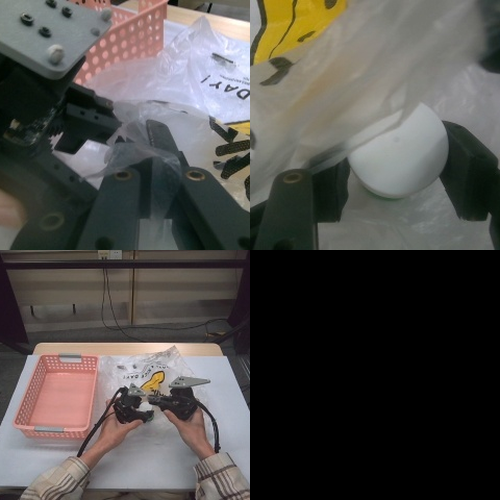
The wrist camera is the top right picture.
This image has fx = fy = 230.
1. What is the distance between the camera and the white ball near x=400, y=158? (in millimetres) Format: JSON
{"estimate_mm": 70}
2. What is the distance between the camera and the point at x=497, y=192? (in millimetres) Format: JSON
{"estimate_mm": 67}
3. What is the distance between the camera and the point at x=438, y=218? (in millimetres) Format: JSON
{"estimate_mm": 126}
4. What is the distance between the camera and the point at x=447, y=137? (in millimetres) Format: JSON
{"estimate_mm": 75}
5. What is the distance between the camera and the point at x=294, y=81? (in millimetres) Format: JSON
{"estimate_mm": 142}
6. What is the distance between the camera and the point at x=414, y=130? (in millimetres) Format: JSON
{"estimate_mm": 74}
